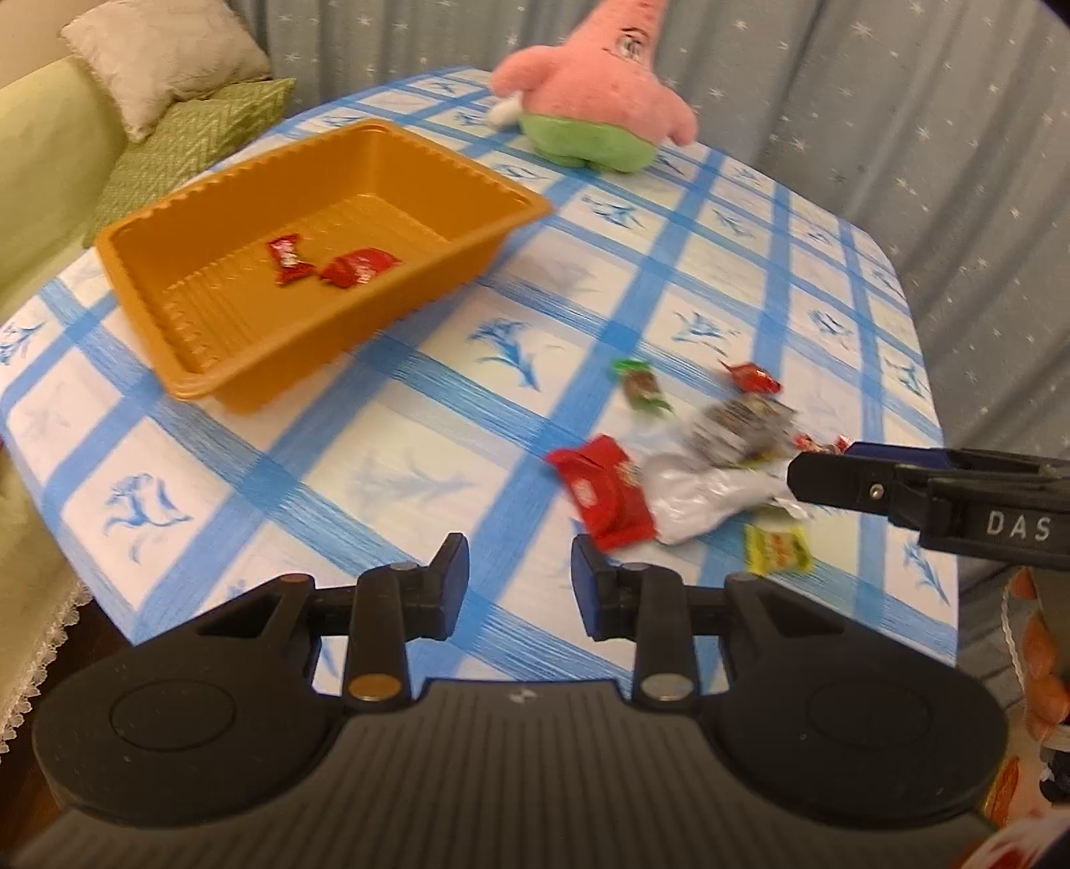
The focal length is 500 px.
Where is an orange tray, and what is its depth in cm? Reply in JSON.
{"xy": [191, 267], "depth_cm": 31.3}
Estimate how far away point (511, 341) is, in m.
0.334
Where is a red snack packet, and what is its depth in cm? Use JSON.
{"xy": [600, 474], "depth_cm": 25.4}
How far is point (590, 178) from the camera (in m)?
0.501
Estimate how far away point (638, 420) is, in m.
0.312
